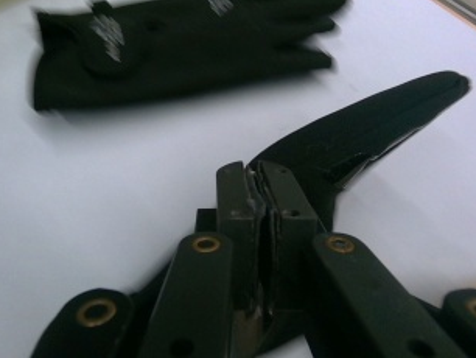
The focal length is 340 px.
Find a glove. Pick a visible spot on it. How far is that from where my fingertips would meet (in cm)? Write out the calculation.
Where the fingertips would meet: pixel (248, 190), depth ~ 11.2 cm
Glove: pixel (182, 44), depth ~ 21.1 cm
Ahead = object depth - fingertip depth = 21.1 - 11.2 = 9.9 cm
Right of the fingertips ~ -3.3 cm
Down from the fingertips ~ -8.5 cm
Distance = sqrt(ahead**2 + right**2 + down**2) = sqrt(9.9**2 + (-3.3)**2 + (-8.5)**2) = 13.5 cm
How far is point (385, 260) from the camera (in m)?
0.180
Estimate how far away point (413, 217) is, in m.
0.193
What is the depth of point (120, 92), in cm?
19.3
